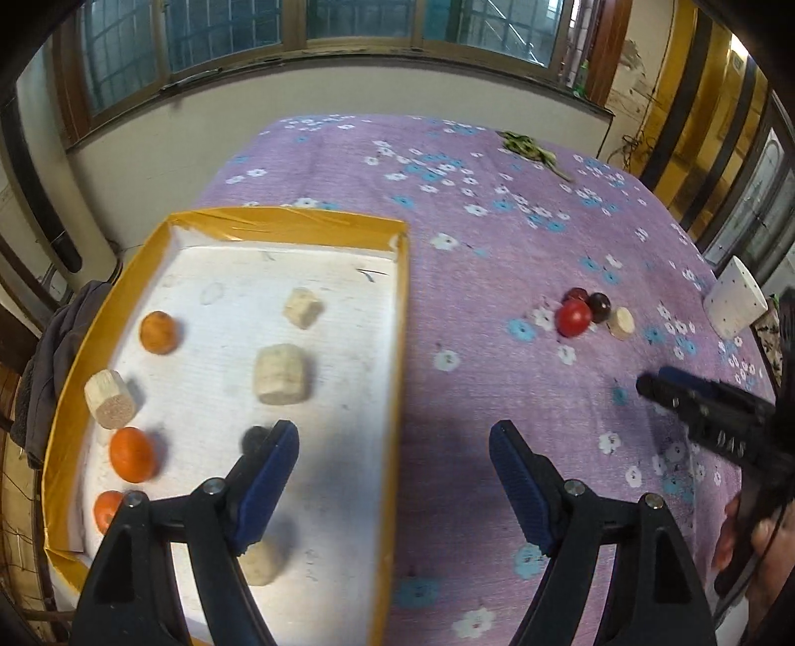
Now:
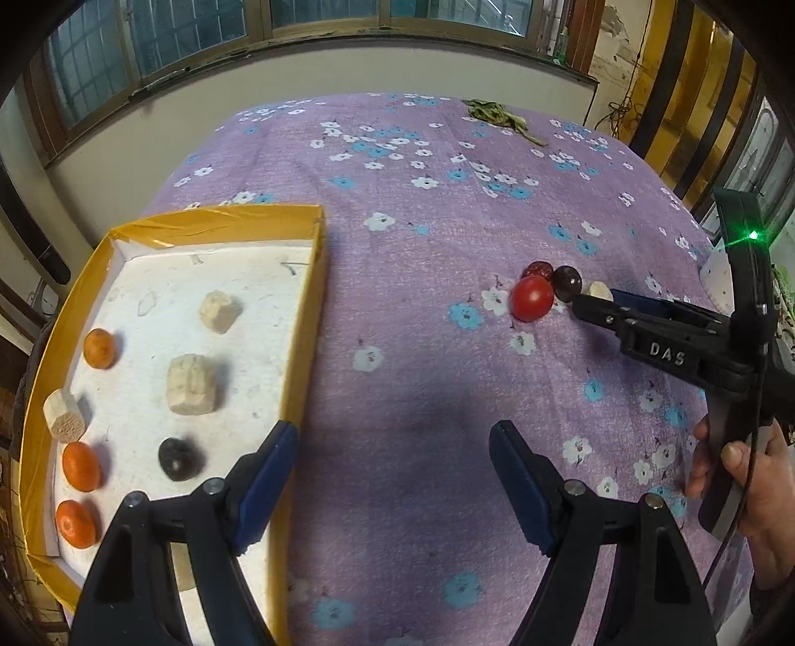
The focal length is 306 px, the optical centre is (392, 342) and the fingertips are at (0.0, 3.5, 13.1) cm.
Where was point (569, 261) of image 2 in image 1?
[598, 289]
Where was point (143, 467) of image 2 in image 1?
[213, 457]
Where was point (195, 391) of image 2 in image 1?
[293, 380]
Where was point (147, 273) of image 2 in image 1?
[209, 263]
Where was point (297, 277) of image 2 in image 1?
[376, 284]
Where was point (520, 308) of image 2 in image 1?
[565, 325]
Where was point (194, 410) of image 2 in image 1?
[285, 399]
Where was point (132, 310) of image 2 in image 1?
[194, 299]
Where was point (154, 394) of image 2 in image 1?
[227, 383]
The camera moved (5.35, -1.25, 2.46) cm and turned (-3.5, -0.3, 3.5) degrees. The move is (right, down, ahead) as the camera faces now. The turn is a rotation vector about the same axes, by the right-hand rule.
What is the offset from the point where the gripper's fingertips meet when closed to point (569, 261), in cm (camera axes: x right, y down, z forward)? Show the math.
Match in image 1: (598, 289)
Lens distortion: too large to triangulate
Depth by eye ≈ 23.1 cm
Right of the camera ≈ 15.7 cm
Down from the camera ≈ -7.1 cm
From the fingertips = (right, down, depth) − fingertips = (15.7, -7.1, 23.1) − (0.0, 3.5, 13.1) = (15.7, -10.6, 10.0) cm
If I closed now, would that point be between the fingertips? no
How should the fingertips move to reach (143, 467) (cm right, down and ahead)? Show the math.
Match in image 1: (213, 457)
Lens distortion: too large to triangulate
Depth by eye ≈ 13.5 cm
Right of the camera ≈ -16.0 cm
Down from the camera ≈ 8.0 cm
From the fingertips = (right, down, depth) − fingertips = (-16.0, 8.0, 13.5) − (0.0, 3.5, 13.1) = (-16.0, 4.5, 0.4) cm
If I closed now, would that point be between the fingertips? no
